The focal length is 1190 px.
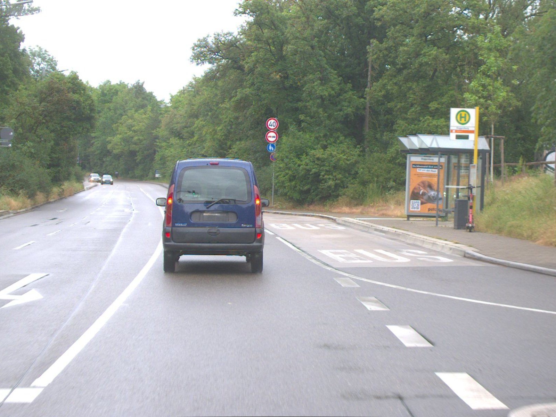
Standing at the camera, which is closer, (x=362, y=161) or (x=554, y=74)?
(x=554, y=74)

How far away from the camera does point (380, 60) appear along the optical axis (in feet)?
184

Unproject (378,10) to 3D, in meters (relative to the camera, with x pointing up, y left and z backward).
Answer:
(9.42, -4.86, -57.18)

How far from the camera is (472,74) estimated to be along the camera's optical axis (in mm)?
51722

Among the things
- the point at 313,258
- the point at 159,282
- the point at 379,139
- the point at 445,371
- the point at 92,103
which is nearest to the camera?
the point at 445,371

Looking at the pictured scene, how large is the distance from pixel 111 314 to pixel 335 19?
4756 cm

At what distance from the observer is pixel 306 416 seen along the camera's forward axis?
7660mm

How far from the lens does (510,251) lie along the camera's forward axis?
23157mm

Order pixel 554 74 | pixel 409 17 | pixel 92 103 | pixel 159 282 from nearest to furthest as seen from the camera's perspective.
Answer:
1. pixel 159 282
2. pixel 554 74
3. pixel 409 17
4. pixel 92 103

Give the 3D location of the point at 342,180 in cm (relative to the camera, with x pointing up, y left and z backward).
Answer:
(121, -288, -5286)

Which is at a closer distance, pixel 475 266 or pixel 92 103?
pixel 475 266

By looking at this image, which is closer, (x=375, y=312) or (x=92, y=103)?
(x=375, y=312)

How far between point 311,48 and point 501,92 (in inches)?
353

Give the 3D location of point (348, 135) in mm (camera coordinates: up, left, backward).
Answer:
(3384, -3275, -55344)

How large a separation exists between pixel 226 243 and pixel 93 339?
7054 mm

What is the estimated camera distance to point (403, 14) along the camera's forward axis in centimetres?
5235

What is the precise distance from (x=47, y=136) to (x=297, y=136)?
14543 millimetres

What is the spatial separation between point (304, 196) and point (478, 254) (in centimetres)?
3191

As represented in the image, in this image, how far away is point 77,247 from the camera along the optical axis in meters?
24.5

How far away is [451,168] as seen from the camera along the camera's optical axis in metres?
39.8

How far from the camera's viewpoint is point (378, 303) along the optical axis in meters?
14.4

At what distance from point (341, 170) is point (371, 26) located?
405 inches

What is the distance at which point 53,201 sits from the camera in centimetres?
6106
